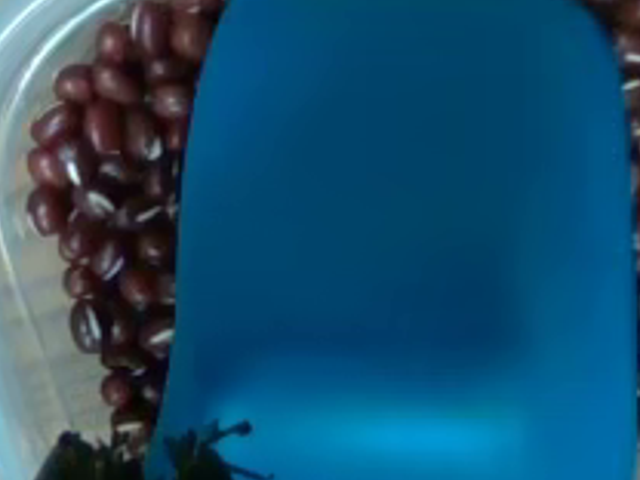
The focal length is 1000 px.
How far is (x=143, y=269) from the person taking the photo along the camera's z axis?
162 millimetres

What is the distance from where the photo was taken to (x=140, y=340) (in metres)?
0.17

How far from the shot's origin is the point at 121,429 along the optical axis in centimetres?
17.1

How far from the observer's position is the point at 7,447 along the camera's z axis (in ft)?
0.69

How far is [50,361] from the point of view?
0.664 ft

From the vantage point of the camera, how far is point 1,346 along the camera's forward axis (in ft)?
0.67

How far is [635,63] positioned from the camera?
0.16 meters
